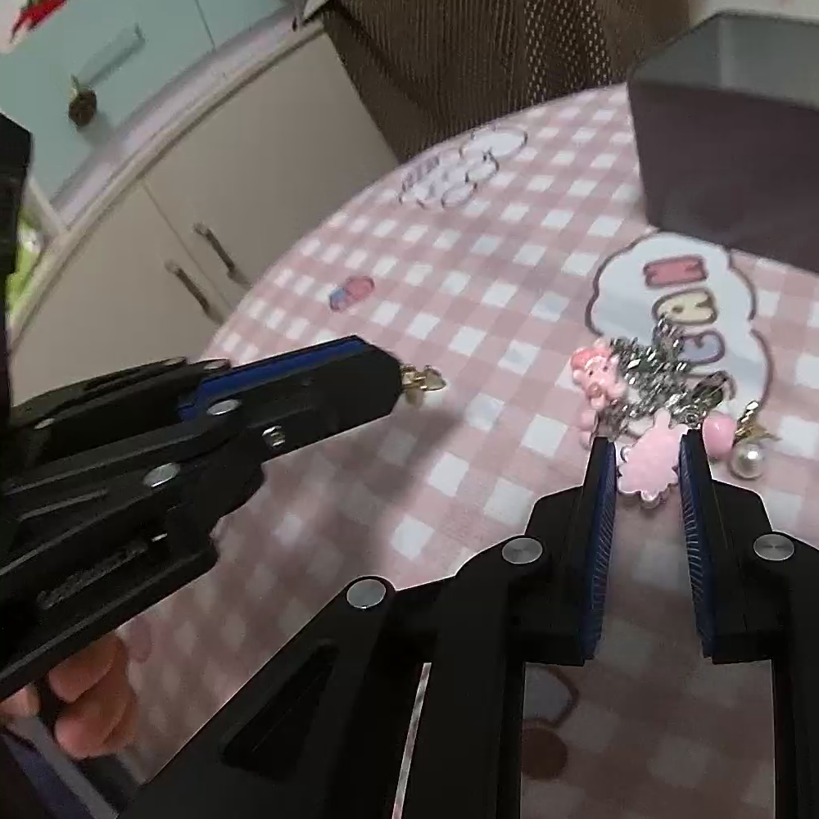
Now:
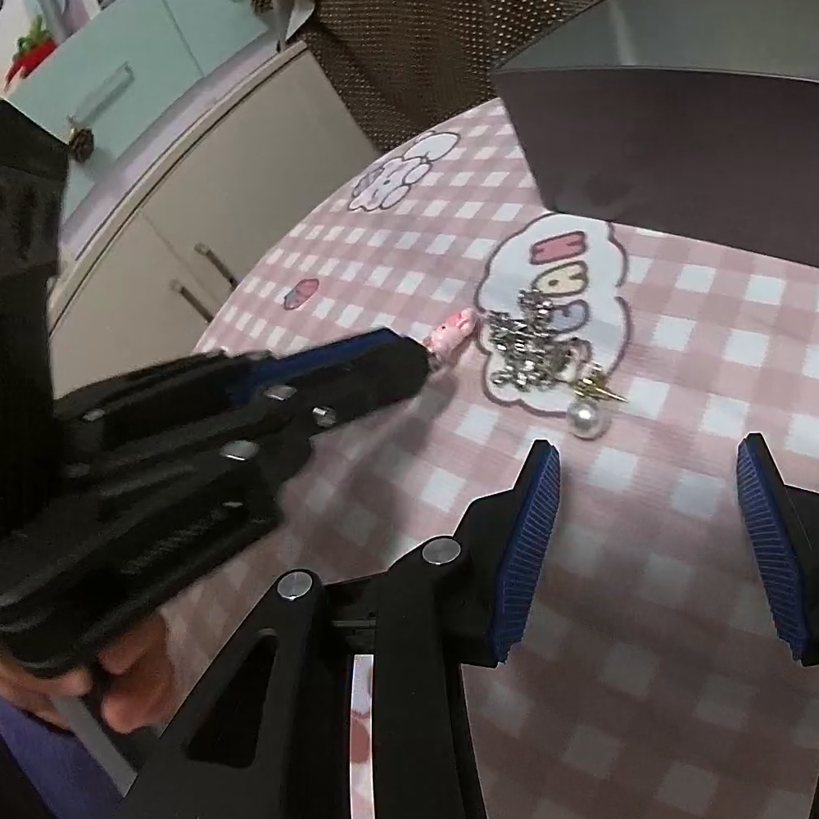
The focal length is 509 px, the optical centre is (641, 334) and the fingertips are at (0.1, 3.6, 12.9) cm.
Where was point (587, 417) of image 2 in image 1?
[753, 458]
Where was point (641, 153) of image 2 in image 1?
[767, 184]
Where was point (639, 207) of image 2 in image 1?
[757, 236]
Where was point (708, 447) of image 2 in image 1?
out of view
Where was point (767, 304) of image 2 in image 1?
out of view
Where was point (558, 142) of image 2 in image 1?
[679, 162]
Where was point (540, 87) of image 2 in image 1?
[670, 105]
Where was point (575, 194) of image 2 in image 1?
[684, 215]
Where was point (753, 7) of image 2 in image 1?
out of view
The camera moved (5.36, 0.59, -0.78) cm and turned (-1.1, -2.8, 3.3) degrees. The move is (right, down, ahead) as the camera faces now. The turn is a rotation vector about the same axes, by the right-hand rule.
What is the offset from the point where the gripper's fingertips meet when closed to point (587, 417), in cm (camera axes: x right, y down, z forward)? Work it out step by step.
Same point in image 1: (753, 458)
Lens distortion: small
Corrected for the turn = (753, 458) rotated by (1.1, 2.8, -3.3) degrees = (786, 442)
Disparity in x = 786 - 587 = 199 px
Pixels from centre = 786 - 641 = 145 px
Depth = (focal length · move right - pixels from centre · move ahead) / disparity = (509 · 5.36 - 145 · (-0.78)) / 199 = (2728.24 - (-113.1)) / 199 = 2841.34 / 199 = 14.3 cm
Right of the camera = (x - centre x) · depth / focal length = (587 - 641) · 14.3 / 509 = -1.5 cm
Down from the camera = (y - centre y) · depth / focal length = (417 - 334) · 14.3 / 509 = 2.3 cm
Offset = (right, down, depth) - fingertips = (-1.5, 2.3, 14.3) - (0.1, 3.6, 12.9) = (-1.6, -1.3, 1.4) cm
Is that point where the fingertips would close? no
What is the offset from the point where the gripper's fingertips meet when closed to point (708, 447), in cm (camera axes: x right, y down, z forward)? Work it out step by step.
Same point in image 1: out of view, so can't triangulate
Depth ≈ 13.4 cm
Right of the camera = (x - centre x) · depth / focal length = (708 - 641) · 13.4 / 509 = 1.8 cm
Down from the camera = (y - centre y) · depth / focal length = (447 - 334) · 13.4 / 509 = 3.0 cm
Offset = (right, down, depth) - fingertips = (1.8, 3.0, 13.4) - (0.1, 3.6, 12.9) = (1.7, -0.6, 0.5) cm
Is that point where the fingertips would close? maybe
